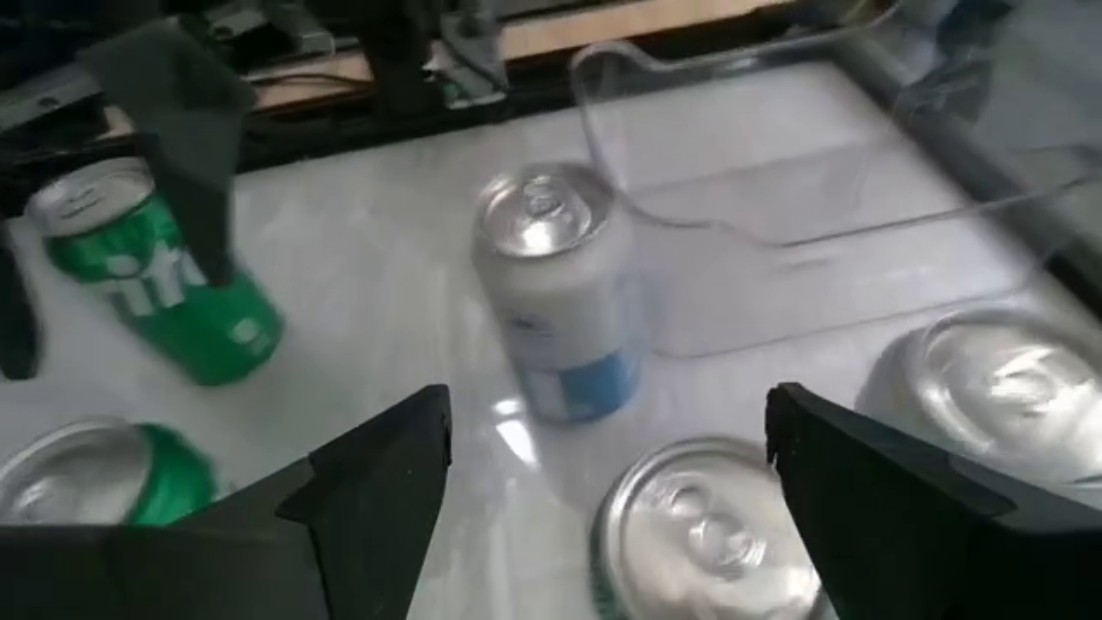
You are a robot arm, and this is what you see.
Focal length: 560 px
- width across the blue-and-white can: 6.2 cm
